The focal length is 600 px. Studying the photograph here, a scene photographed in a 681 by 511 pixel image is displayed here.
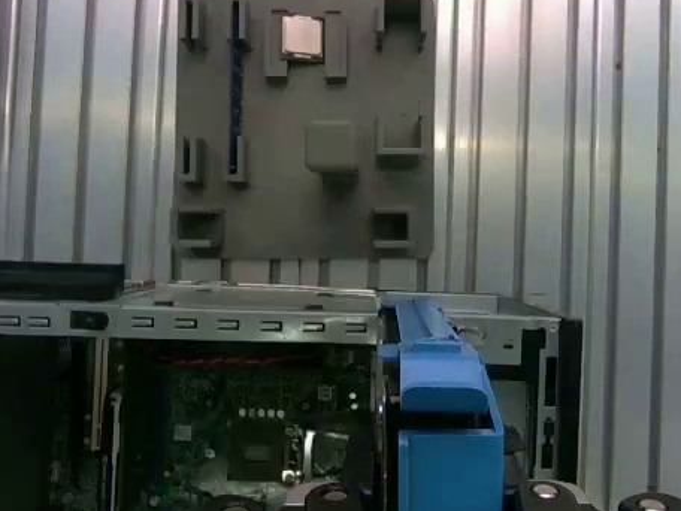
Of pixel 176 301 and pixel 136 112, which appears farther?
pixel 136 112

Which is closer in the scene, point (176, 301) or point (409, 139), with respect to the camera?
point (176, 301)

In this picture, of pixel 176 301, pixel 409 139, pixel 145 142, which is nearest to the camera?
pixel 176 301

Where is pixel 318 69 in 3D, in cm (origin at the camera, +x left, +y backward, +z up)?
(1.7, -47.4, 15.0)

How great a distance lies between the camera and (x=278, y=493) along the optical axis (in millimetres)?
472

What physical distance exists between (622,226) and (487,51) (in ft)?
0.606

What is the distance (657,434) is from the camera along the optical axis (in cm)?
48.0

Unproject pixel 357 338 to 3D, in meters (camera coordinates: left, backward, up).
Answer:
(-0.009, -0.315, -0.043)

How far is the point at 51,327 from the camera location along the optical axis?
0.319 m

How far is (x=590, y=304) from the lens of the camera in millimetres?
479

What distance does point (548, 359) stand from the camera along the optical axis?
12.35 inches

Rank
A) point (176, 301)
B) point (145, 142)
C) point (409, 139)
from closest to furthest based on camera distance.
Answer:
point (176, 301), point (409, 139), point (145, 142)

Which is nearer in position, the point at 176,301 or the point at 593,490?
the point at 176,301

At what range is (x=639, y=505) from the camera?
0.107m

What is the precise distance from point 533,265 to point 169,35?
13.98 inches

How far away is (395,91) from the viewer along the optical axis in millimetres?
473

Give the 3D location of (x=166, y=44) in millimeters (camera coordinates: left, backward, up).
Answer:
(142, -490, 174)

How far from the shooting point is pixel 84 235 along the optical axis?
0.496 metres

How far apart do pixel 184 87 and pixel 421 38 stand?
0.195 metres

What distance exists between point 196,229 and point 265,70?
0.136 m

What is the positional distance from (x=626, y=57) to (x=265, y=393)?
406 millimetres

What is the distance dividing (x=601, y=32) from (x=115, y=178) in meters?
0.422

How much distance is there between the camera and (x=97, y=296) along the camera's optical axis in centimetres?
33.7
